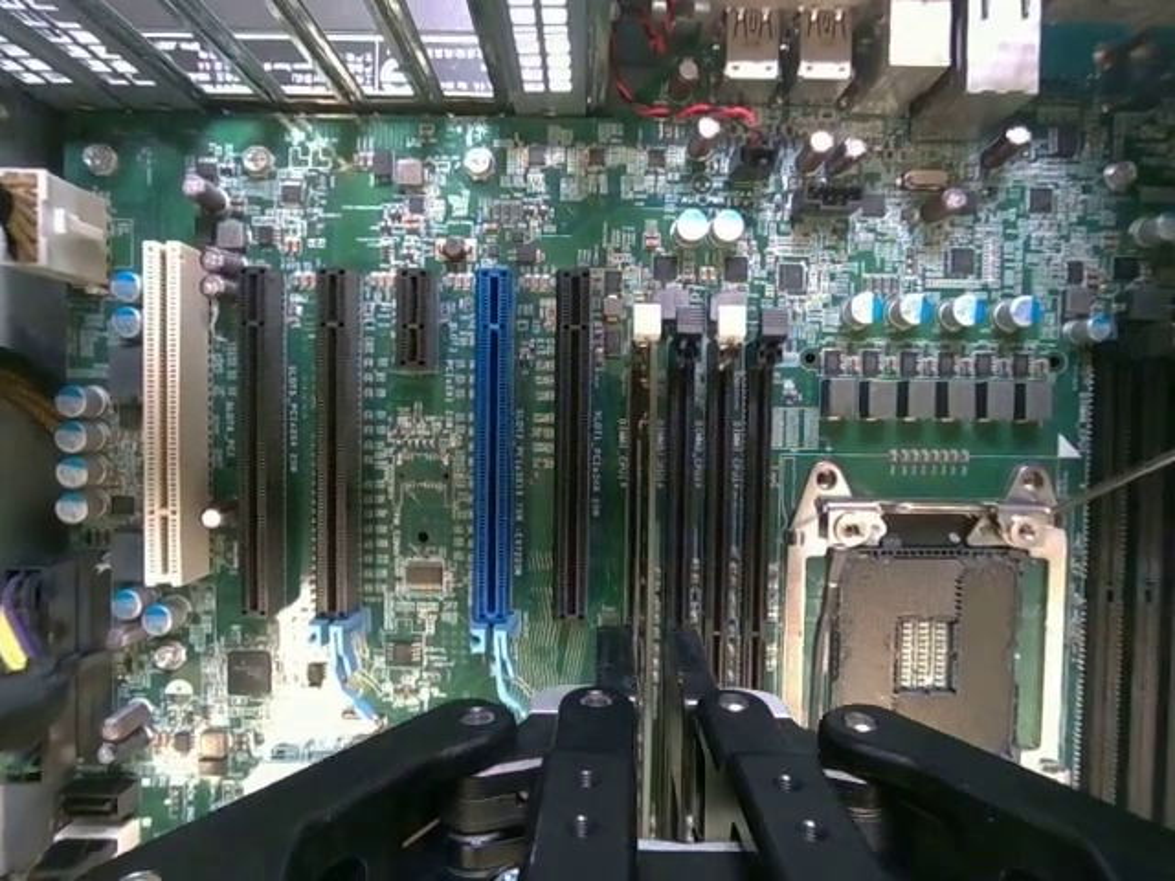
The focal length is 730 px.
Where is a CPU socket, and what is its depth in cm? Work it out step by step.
Position in the image: (920, 623)
Edge pixels: (785, 618), (1066, 621)
Size in pixels = sqrt((1066 - 785)**2 + (621 - 618)**2) = 281 px
Physical size ~ 7.7 cm
Depth = focal length * physical size / size in pixels = 730 * 7.7 / 281 = 20.0 cm
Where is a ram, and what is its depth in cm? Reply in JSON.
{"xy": [645, 535], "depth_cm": 19.0}
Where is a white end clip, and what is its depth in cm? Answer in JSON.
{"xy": [645, 323], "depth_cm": 18.0}
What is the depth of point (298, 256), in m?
0.19
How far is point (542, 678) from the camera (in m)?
0.19
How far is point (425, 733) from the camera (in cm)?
9.8
